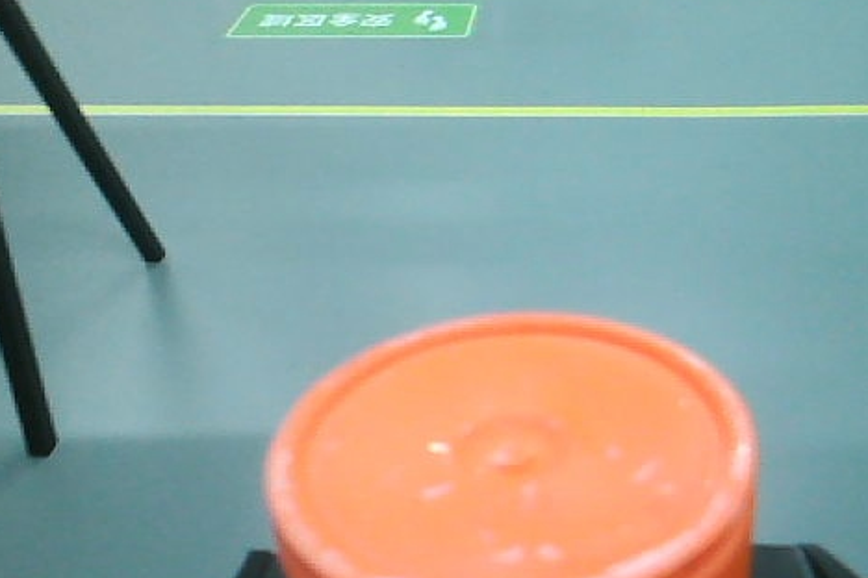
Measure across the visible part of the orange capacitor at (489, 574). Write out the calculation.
True size: about 4.9 cm
Edges: (284, 574), (750, 574)
Size in pixels = 750 - 284 = 466 px
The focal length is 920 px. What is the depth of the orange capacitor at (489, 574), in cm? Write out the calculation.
Depth = focal length * true size / size in pixels = 920 * 4.9 / 466 = 9.7 cm
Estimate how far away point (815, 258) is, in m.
1.944
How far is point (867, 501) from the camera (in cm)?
142.6
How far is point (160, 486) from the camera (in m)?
1.482
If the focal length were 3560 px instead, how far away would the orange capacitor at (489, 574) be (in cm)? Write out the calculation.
Depth = focal length * true size / size in pixels = 3560 * 4.9 / 466 = 37.4 cm
